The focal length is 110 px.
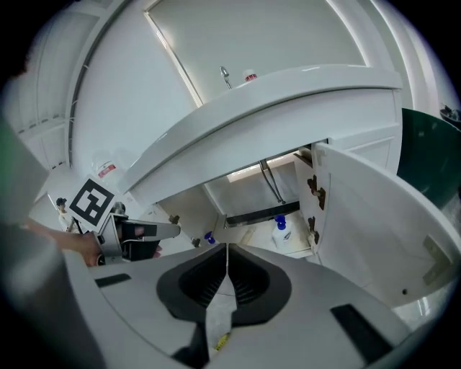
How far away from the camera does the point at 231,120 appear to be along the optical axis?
0.17 m

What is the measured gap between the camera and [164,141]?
20.2cm

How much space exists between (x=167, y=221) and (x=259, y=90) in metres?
0.50

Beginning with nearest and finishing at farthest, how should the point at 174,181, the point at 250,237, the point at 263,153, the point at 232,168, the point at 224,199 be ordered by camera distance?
the point at 263,153 < the point at 232,168 < the point at 174,181 < the point at 250,237 < the point at 224,199

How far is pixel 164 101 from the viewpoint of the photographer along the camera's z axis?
0.56 meters

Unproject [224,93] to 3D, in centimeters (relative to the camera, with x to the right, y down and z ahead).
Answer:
(-0.7, -15.9, 14.8)

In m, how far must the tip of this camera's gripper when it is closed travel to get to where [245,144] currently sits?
0.18

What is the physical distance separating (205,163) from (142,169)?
0.18 meters

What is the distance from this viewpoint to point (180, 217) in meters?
0.49

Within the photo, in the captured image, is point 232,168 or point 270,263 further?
point 232,168

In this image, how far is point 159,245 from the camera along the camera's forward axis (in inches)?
13.61

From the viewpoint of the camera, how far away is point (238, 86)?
14.1 centimetres

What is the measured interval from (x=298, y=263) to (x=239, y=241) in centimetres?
57.5

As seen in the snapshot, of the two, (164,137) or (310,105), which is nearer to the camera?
(310,105)

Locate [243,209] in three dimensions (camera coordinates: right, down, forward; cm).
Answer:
(12.4, 17.9, 91.2)

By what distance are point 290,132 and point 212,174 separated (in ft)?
0.62

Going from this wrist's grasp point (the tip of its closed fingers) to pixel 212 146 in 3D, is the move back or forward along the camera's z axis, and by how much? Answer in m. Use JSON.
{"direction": "forward", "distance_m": 0.114}

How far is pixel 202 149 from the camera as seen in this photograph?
22.6 centimetres

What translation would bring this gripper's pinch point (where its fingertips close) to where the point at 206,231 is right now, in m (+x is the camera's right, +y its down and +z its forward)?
(-0.135, 0.213, 0.543)

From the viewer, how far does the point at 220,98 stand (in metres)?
0.15

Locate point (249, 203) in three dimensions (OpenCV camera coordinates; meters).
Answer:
(0.164, 0.118, 0.867)

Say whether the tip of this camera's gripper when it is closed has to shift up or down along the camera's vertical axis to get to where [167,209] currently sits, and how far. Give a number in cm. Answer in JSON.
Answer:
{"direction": "down", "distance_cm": 3.6}

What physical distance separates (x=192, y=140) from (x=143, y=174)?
18.3 cm

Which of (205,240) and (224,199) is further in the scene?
(224,199)

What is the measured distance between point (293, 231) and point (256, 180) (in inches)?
15.74

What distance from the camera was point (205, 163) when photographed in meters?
0.24

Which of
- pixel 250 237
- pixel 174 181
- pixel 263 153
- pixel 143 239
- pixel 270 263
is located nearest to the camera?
pixel 270 263
